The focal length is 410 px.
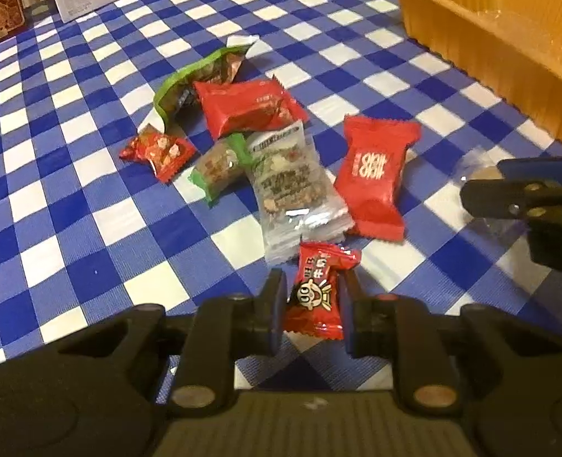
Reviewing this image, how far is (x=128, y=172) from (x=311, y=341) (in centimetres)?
16.0

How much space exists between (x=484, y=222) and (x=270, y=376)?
0.473 ft

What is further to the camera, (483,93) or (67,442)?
(483,93)

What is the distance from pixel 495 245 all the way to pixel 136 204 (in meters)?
0.210

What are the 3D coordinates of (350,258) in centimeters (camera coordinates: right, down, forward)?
(2.7, 1.2, 16.0)

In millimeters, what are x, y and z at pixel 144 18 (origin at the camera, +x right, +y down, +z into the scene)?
(-155, -223, 392)

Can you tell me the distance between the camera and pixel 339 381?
17.4 cm

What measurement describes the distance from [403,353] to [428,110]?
243mm

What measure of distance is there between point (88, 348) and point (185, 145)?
0.640ft

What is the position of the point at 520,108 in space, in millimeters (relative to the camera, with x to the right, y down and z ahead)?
(183, -88, 268)

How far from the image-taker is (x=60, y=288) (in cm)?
20.5

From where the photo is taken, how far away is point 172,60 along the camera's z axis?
1.095 feet

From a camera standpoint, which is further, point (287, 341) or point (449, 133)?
point (449, 133)

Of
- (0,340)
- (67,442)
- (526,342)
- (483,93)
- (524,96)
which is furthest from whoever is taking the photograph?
(483,93)

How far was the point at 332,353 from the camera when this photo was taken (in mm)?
181

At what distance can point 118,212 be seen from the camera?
0.237 metres

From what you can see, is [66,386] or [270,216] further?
[270,216]

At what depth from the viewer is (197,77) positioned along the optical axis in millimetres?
272

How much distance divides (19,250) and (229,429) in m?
0.223

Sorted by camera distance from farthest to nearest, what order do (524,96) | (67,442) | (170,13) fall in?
(170,13) > (524,96) > (67,442)

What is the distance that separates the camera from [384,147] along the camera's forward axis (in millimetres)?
214

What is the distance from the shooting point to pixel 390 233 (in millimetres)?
210

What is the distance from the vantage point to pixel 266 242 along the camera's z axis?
20.9cm
